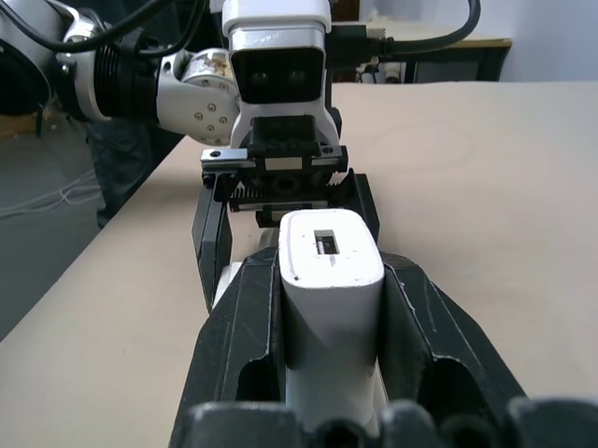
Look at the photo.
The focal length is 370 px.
[request] how far away is the white charger at pixel (329, 280) from the camera in this shot
I need it in centimetres.
[reply] 7.4 cm
[request] How much distance lies between point (75, 301) and the white charger at pixel (329, 280), point to point in centimetres?
[reply] 18.5 cm
[request] Give me the direct distance from point (90, 267) to point (362, 417). I need it in centimetres.
[reply] 20.3 cm
[request] Answer this for the image: point (90, 34) closer to the camera than point (270, 27)?
[reply] nope
[request] Give the depth of point (362, 417) relative to the camera. I need it in centimetres.
[reply] 8.8 cm
